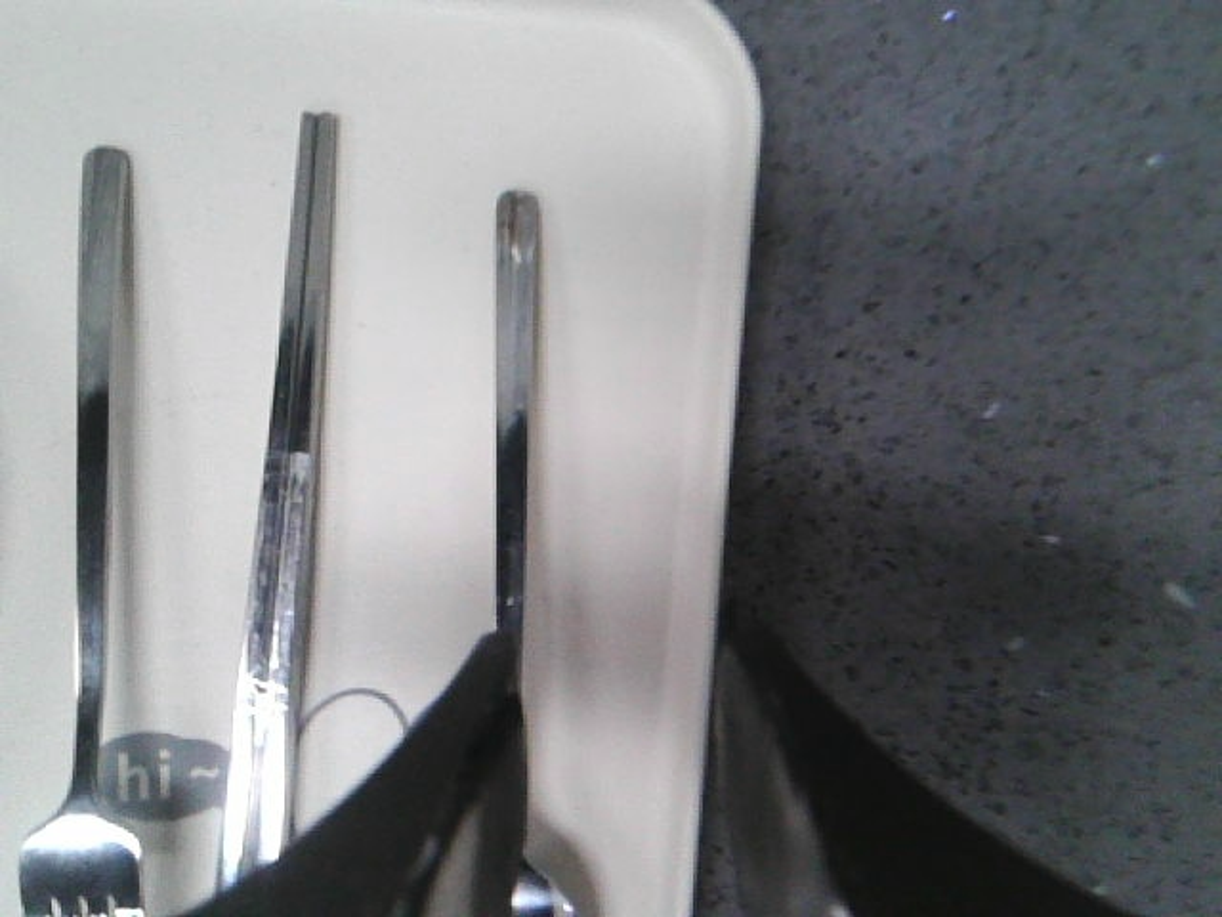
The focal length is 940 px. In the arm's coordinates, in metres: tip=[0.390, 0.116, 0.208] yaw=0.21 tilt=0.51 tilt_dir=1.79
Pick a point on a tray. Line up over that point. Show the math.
Tray: at (617, 109)
Where the gripper would land: (630, 645)
Error right in the picture ≈ 0.001 m
Error up in the picture ≈ 0.118 m
Picture right, in the arm's axes = (cos(yaw), sin(yaw)) = (cos(0.21), sin(0.21)) = (0.978, 0.208)
Picture up, in the arm's axes = (-sin(yaw), cos(yaw)) = (-0.208, 0.978)
Move = error right · picture right + error up · picture up = 0.001 · (0.978, 0.208) + 0.118 · (-0.208, 0.978) = (-0.024, 0.116) m
Goal = tip + move = (0.390, 0.116) + (-0.024, 0.116) = (0.366, 0.232) m
Distance to move = √((-0.024)² + 0.116²) = 0.118 m
Lined up before the move (within 0.02 m)? 0.118 ≥ 0.02, so no
